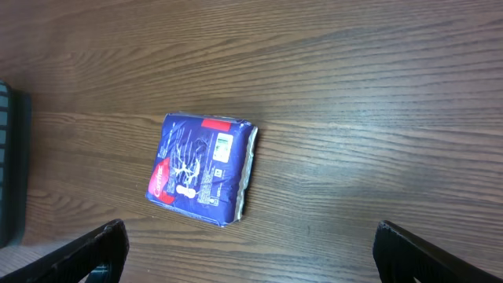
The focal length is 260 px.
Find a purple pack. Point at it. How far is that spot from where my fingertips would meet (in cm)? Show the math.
Where the fingertips would meet: at (248, 234), depth ≈ 9.5 cm
Purple pack: at (200, 178), depth ≈ 30.4 cm
Forward = object depth − fingertip depth = 30.4 − 9.5 = 20.9 cm
Right of the fingertips ≈ -5.8 cm
Down from the fingertips ≈ 1.0 cm
Straight-line distance = √(forward² + right² + down²) = √(20.9² + (-5.8)² + 1.0²) = 21.7 cm
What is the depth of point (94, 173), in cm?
46.0
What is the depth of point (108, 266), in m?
0.083
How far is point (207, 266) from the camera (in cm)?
36.0
